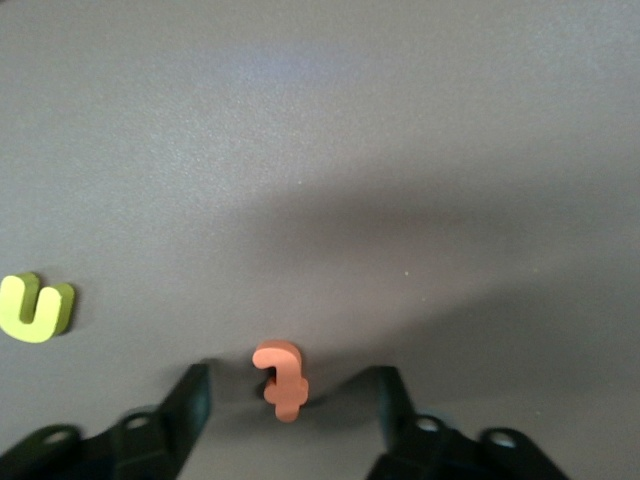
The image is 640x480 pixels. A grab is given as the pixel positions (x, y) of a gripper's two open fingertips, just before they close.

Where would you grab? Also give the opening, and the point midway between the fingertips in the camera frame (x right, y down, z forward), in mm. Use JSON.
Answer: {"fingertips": [[240, 388], [333, 358]], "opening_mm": 39, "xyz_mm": [-14, 52, 152]}

